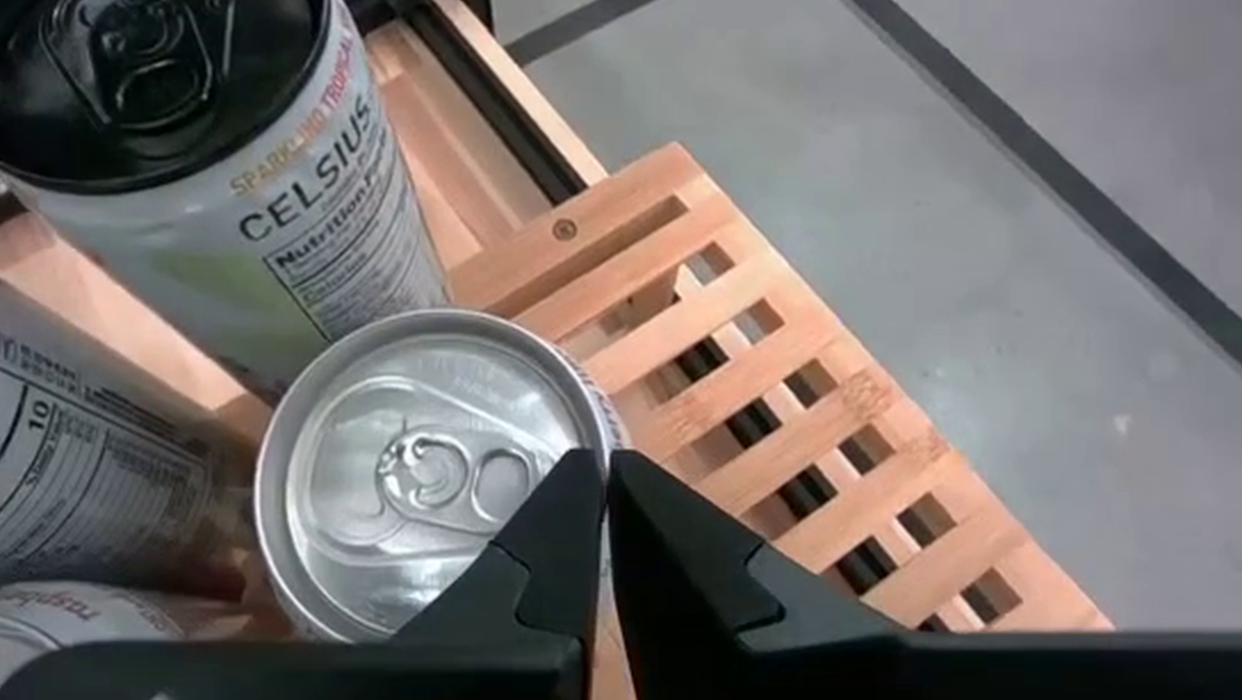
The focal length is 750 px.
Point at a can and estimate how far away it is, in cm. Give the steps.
Position in the image: (167, 103)
Opposite edges: (60, 226), (366, 59)
Size in pixels = sqrt((366 - 60)^2 + (226 - 59)^2) = 349 px
True size ≈ 4.9 cm
Distance = focal length * true size / size in pixels = 750 * 4.9 / 349 = 10.5 cm
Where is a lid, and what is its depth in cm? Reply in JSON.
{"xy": [135, 58], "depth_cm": 10.4}
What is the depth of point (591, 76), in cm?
155.5
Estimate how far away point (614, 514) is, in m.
0.09
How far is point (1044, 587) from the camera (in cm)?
21.7
